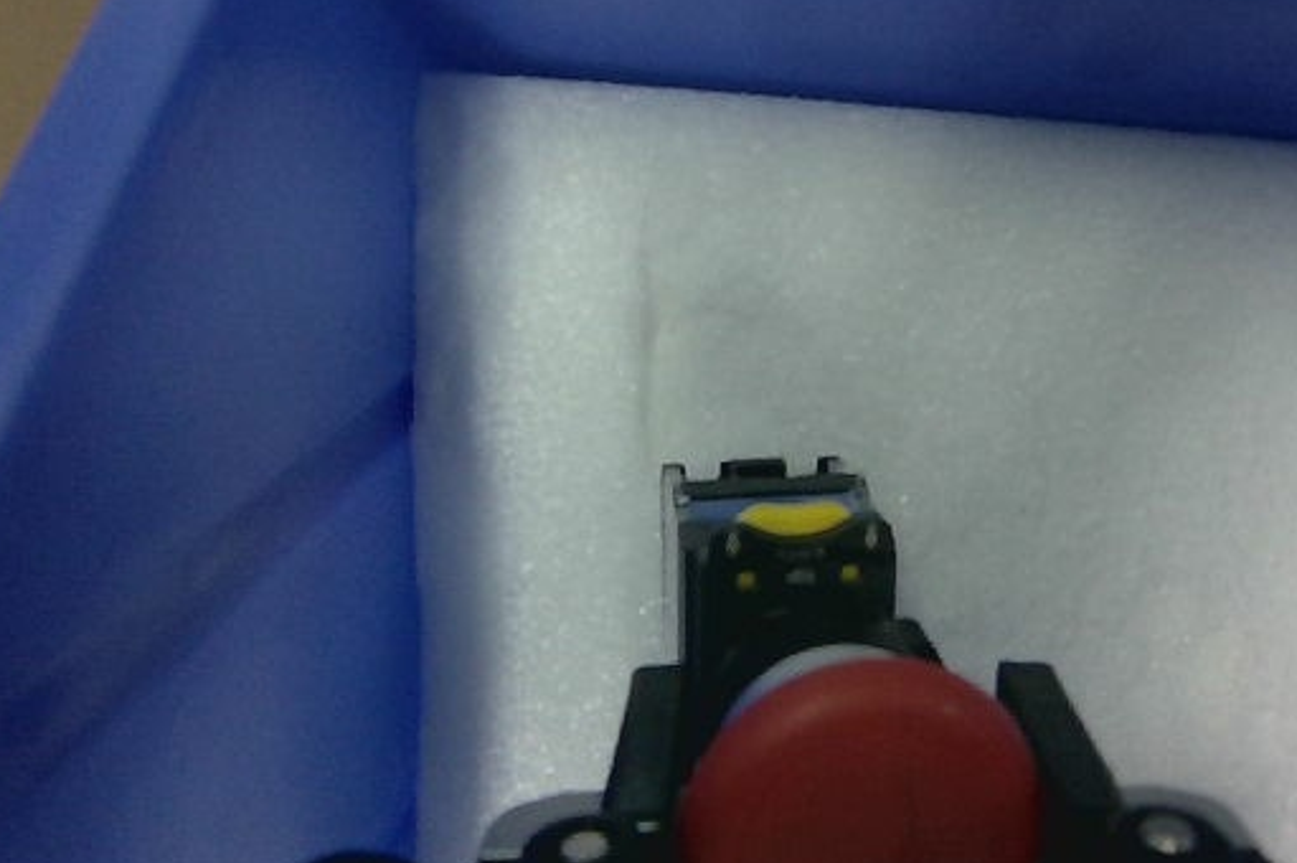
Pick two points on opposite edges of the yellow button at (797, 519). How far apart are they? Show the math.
Real size: about 1.5 cm
Edge pixels: (739, 522), (849, 517)
Size in the image = sqrt((849 - 739)^2 + (522 - 517)^2) = 110 px
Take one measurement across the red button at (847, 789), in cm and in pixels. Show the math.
Real size: about 3.6 cm
Edge pixels: (689, 789), (1036, 789)
Size in the image = 1036 - 689 = 347 px
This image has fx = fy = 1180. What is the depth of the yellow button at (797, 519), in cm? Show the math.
Depth = focal length * real size / size in the image = 1180 * 1.5 / 110 = 16.1 cm
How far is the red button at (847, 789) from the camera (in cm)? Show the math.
Depth = focal length * real size / size in the image = 1180 * 3.6 / 347 = 12.2 cm
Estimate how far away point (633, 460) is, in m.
0.195
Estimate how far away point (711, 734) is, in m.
0.143
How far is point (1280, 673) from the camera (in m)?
0.197
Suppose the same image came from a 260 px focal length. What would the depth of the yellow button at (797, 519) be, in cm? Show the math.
Depth = focal length * real size / size in the image = 260 * 1.5 / 110 = 3.5 cm
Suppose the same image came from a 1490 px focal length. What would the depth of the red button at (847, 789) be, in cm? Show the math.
Depth = focal length * real size / size in the image = 1490 * 3.6 / 347 = 15.5 cm
